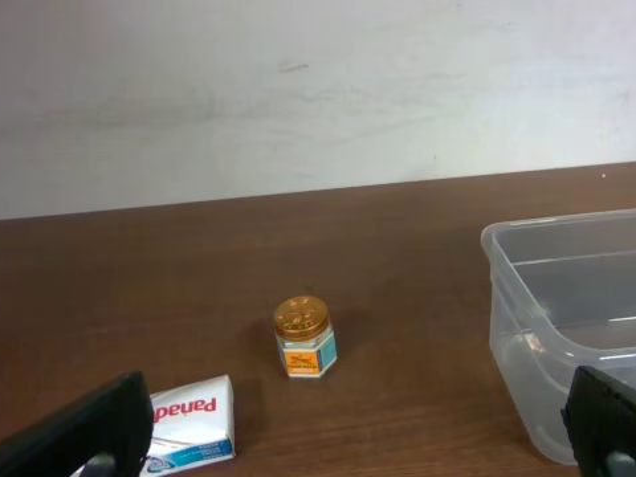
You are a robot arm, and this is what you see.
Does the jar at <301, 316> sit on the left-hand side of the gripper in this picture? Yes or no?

Yes

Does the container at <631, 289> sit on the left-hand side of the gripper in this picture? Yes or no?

No

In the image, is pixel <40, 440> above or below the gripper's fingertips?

Below.

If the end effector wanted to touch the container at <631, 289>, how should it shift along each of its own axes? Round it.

20cm right, 10cm down, 20cm forward.

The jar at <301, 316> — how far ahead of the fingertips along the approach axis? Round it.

Approx. 17cm.

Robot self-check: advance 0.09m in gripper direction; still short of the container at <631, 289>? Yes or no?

Yes

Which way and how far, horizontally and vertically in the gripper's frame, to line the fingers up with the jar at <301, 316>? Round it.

4cm left, 11cm down.

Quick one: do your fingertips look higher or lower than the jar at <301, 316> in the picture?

Lower.

